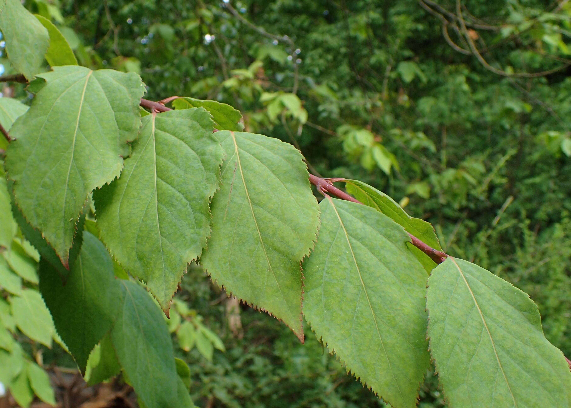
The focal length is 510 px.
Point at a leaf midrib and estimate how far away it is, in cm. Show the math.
Position in the image: (366, 295)
Edges: (327, 195), (402, 401)
Apparent size = √((402 - 327)² + (401 - 195)²) = 219 px
True size ≈ 7.7 cm
Depth = focal length · true size / apparent size = 510 · 7.7 / 219 = 17.9 cm
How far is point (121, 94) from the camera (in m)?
0.195
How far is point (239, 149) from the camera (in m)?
0.195
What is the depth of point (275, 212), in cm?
18.0
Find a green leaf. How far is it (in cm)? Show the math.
Position in the image: (262, 224)
Edges: (257, 135), (267, 311)
Apparent size = √((267 - 257)² + (311 - 135)²) = 176 px
True size ≈ 6.2 cm
Depth = focal length · true size / apparent size = 510 · 6.2 / 176 = 18.0 cm
